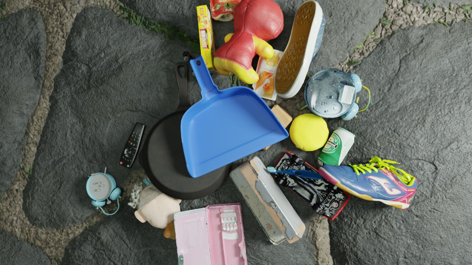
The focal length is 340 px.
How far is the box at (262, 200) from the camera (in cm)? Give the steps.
Edges: (243, 163), (293, 242)
True size ~ 22.5 cm
Size in pixels = sqrt((293 - 243)**2 + (242 - 163)**2) = 93 px
Depth = focal length * true size / size in pixels = 340 * 22.5 / 93 = 82.3 cm
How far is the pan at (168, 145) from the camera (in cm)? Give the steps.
Edges: (176, 64), (225, 179)
True size ~ 31.5 cm
Size in pixels = sqrt((225 - 176)**2 + (179 - 64)**2) = 125 px
Depth = focal length * true size / size in pixels = 340 * 31.5 / 125 = 85.7 cm
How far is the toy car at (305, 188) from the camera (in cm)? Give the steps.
Edges: (276, 161), (341, 210)
True size ~ 19.7 cm
Size in pixels = sqrt((341 - 276)**2 + (210 - 161)**2) = 81 px
Depth = focal length * true size / size in pixels = 340 * 19.7 / 81 = 82.7 cm
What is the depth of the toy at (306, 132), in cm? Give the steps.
Edges: (289, 132), (328, 132)
True size ~ 9.7 cm
Size in pixels = 328 - 289 = 39 px
Depth = focal length * true size / size in pixels = 340 * 9.7 / 39 = 84.6 cm
